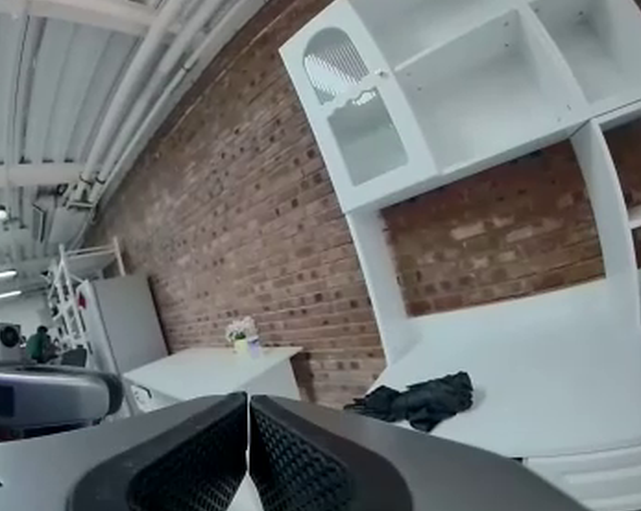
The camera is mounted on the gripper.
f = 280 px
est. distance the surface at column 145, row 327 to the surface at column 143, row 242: 81 cm
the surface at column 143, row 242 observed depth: 229 cm
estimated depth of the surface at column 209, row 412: 9 cm
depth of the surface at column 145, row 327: 211 cm
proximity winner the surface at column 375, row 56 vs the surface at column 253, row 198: the surface at column 375, row 56
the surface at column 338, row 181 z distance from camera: 87 cm
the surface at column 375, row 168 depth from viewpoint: 81 cm
